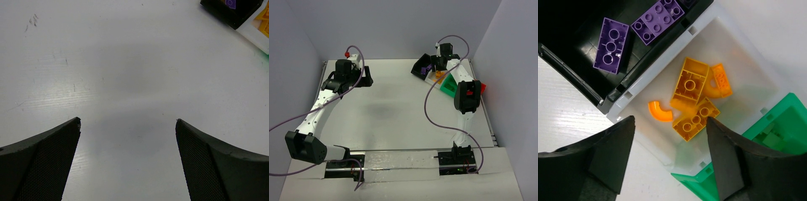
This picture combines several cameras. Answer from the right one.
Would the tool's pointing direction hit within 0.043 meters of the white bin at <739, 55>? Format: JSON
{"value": false}
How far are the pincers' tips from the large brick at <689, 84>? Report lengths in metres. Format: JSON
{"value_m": 0.070}
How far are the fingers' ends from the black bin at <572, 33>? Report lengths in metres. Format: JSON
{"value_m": 0.180}
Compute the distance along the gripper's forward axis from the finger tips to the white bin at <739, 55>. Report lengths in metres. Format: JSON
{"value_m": 0.069}
